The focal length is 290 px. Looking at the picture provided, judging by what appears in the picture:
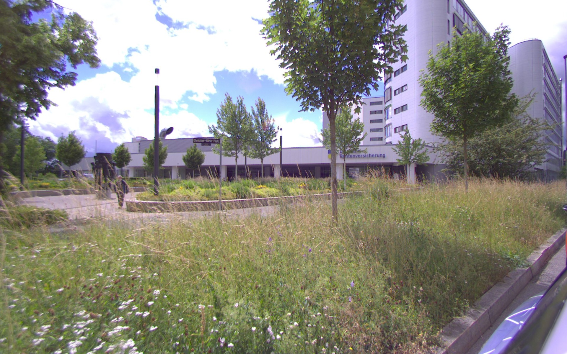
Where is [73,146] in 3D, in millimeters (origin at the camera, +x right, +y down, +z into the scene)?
(-21742, -2760, 30910)

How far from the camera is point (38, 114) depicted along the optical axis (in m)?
11.2

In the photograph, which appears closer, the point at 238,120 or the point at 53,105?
the point at 53,105

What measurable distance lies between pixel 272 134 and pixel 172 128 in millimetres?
49770

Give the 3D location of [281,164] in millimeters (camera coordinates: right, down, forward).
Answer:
(290, -1435, 47240)

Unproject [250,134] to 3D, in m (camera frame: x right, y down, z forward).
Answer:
(-2.00, -2.63, 20.26)

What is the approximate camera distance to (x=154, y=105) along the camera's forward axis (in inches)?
534

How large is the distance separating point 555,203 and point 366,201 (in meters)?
6.94

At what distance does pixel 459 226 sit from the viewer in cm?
634

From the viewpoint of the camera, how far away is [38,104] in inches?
440

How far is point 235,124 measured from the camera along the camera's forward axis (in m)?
19.2

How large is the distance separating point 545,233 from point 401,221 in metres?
3.21

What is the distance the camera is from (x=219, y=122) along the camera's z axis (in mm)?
20448

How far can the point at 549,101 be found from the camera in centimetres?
6826

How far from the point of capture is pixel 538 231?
6.73m

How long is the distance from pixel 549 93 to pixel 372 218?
88.4 m

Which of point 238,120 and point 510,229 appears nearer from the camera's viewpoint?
point 510,229

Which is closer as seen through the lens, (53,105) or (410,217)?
(410,217)

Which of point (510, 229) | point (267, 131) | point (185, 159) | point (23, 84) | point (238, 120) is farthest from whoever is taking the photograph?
point (185, 159)

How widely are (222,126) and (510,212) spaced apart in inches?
706

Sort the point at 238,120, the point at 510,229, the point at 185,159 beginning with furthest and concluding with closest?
the point at 185,159 → the point at 238,120 → the point at 510,229

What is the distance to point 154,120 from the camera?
1329cm

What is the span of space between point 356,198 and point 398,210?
6.70 feet
